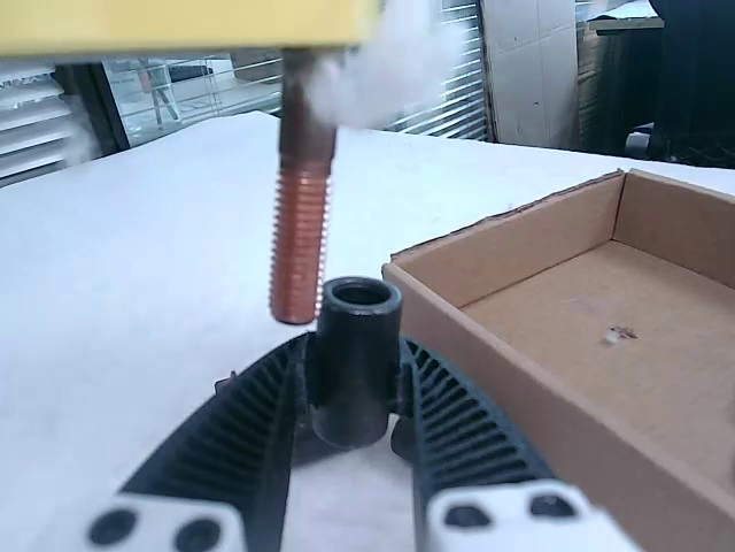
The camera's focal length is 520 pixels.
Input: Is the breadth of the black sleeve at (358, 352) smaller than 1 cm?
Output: No
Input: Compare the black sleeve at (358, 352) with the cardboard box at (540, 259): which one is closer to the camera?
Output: The black sleeve
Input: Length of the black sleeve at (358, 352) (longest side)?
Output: ~4.1 cm
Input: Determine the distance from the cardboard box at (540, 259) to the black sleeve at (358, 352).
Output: ~18.1 cm
